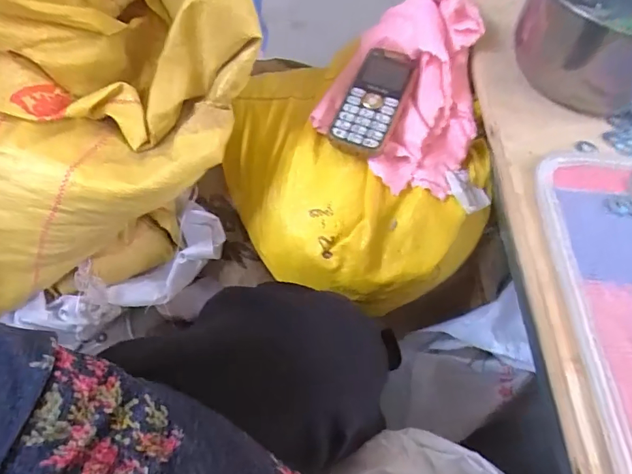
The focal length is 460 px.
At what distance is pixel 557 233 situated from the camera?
353mm

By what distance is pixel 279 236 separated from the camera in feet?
1.476

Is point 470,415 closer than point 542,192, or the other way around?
point 542,192

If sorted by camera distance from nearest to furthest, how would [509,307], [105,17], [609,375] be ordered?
[609,375] → [105,17] → [509,307]

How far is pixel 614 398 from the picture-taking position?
0.930 ft

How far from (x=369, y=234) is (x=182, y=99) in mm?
223

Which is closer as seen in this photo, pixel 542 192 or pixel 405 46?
pixel 542 192

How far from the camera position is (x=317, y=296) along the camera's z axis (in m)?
0.348

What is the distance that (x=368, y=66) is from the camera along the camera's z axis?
50.8 cm

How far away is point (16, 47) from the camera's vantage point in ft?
1.214

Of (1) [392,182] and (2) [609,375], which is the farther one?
(1) [392,182]

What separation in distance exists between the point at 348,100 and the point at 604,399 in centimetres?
33.9

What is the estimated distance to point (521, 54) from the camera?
46.3 centimetres

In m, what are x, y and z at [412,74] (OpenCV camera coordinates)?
(0.103, -0.174, 0.490)

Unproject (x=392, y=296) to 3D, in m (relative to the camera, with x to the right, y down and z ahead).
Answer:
(0.078, 0.061, 0.467)

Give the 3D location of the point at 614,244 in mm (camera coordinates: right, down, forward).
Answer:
(229, 6, 351)

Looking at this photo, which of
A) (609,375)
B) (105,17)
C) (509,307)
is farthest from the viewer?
(509,307)

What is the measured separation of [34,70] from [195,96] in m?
0.135

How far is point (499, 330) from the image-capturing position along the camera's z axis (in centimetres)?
49.1

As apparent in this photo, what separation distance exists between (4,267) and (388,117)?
0.406 metres

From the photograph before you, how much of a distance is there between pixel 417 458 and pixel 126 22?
463 millimetres

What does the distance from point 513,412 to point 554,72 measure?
36.3cm

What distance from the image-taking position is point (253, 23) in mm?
387
